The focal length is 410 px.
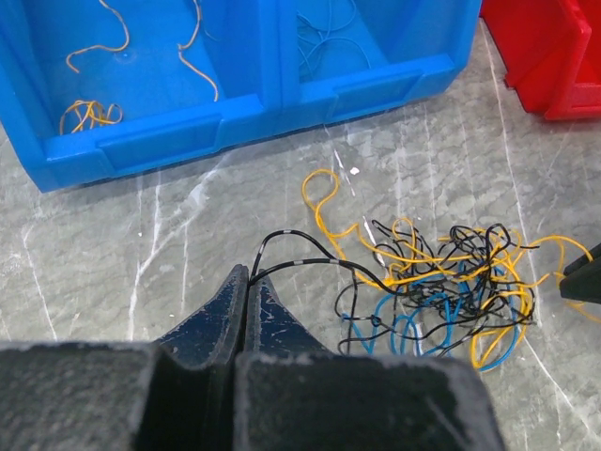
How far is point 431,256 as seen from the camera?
0.302 meters

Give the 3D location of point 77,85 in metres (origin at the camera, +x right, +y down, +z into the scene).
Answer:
(-0.163, -0.102, 0.284)

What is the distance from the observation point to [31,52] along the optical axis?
0.904 feet

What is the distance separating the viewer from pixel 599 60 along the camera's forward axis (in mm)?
423

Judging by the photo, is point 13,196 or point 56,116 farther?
point 56,116

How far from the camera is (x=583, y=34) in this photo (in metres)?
0.320

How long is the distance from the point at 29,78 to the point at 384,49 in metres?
0.281

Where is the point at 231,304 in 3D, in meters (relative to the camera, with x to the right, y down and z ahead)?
(-0.018, 0.020, 0.102)

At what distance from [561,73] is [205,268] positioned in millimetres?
320

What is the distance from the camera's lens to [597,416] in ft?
0.942

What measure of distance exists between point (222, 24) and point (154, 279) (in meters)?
0.177

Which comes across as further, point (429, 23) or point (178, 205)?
point (429, 23)

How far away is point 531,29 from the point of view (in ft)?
1.209

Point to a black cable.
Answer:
(313, 262)

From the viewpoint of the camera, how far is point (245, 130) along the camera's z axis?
263 mm

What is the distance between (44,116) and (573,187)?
41.0 centimetres

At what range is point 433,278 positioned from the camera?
0.296 meters

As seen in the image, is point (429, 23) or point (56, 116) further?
point (429, 23)
